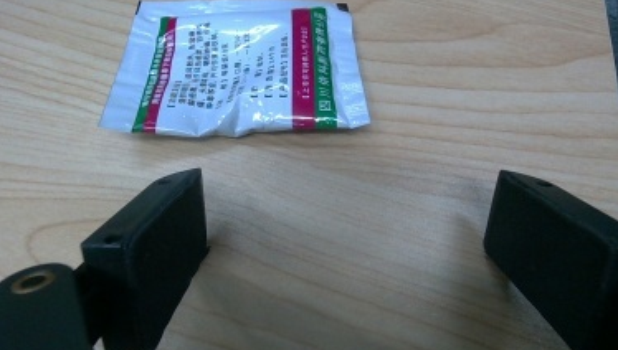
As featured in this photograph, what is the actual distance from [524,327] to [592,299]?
0.034 meters

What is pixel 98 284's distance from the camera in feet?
0.199

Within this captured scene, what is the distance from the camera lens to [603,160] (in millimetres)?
113

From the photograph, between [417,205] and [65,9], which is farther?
[65,9]

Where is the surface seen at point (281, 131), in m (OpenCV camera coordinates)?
(-0.009, -0.014, 0.119)

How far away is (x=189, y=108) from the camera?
0.114 metres

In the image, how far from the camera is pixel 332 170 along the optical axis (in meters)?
0.112

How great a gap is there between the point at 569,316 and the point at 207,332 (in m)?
0.078

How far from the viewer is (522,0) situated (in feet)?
0.489

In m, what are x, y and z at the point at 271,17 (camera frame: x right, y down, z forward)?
(-0.014, -0.059, 0.133)

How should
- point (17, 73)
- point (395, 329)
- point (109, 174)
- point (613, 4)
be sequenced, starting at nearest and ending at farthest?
point (395, 329)
point (109, 174)
point (17, 73)
point (613, 4)

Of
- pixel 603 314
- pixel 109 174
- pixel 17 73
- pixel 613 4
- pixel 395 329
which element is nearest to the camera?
pixel 603 314

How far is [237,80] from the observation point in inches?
4.74

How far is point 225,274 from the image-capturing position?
0.097 m

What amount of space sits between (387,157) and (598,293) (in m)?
0.064

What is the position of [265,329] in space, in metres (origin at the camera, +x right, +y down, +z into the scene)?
(-0.011, 0.039, 0.090)

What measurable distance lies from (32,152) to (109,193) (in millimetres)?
33

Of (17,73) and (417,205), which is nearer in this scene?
(417,205)

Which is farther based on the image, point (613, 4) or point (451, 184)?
point (613, 4)

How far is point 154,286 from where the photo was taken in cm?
6.7

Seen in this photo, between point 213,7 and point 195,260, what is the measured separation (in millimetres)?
102

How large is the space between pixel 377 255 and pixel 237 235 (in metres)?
0.040

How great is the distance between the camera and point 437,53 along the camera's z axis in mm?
135
